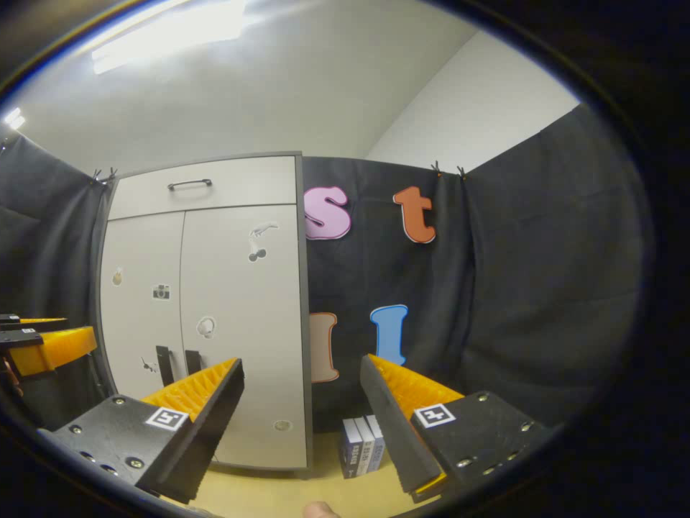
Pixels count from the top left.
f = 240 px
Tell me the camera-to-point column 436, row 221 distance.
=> 94.6 cm
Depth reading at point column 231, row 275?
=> 41.5 cm
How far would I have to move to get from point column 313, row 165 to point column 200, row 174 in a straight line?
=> 54.7 cm
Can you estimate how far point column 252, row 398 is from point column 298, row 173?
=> 59.3 cm
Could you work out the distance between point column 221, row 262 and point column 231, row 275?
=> 3.8 cm
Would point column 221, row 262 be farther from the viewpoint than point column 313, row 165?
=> No
